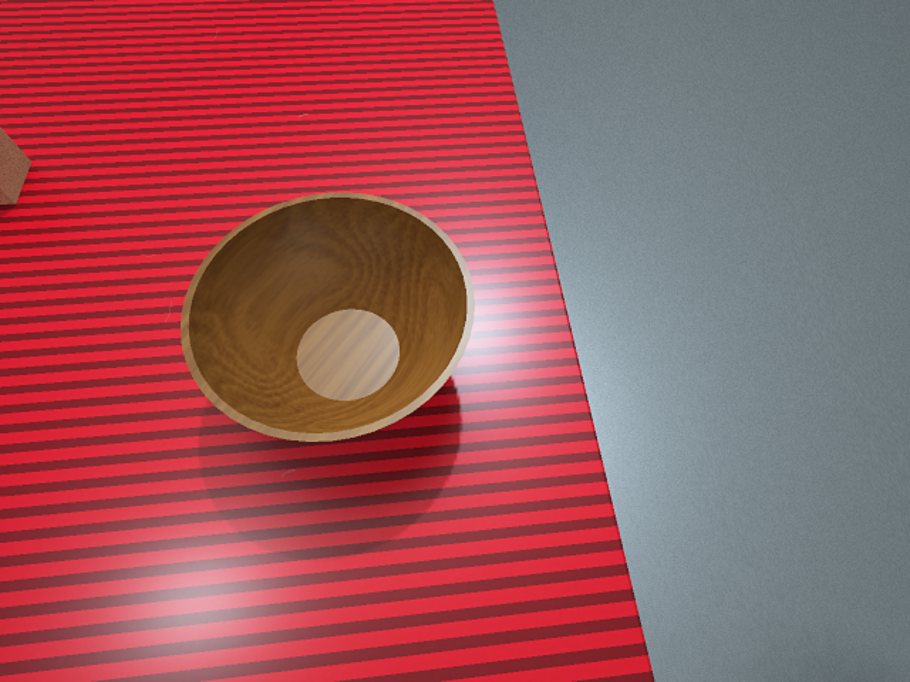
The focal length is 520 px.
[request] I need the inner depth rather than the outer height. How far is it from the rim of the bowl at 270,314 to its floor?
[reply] 0.05 meters
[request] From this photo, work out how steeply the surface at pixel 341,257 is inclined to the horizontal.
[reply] 54°
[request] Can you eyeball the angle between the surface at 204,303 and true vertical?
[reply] 20°
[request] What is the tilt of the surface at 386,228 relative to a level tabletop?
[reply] 63°
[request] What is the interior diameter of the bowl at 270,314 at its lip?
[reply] 0.13 meters
